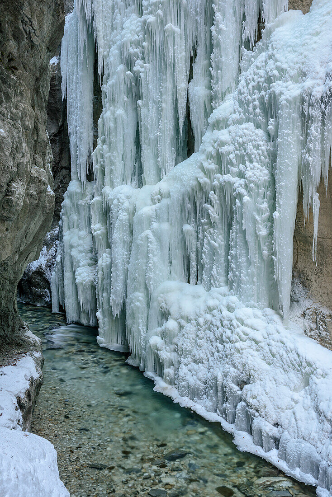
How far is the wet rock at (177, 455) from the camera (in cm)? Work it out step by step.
Edges: (164, 458), (187, 451)
Actual size ≈ 26.3 cm
Apparent size = √((187 - 164)² + (458 - 451)²) = 24 px
Focal length ≈ 410 px
Depth = focal length × actual size / apparent size = 410 × 26.3 / 24 = 449.3 cm
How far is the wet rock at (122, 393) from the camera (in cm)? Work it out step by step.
Edges: (115, 393), (132, 393)
Actual size ≈ 25.8 cm
Apparent size = 132 - 115 = 17 px
Depth = focal length × actual size / apparent size = 410 × 25.8 / 17 = 622.2 cm
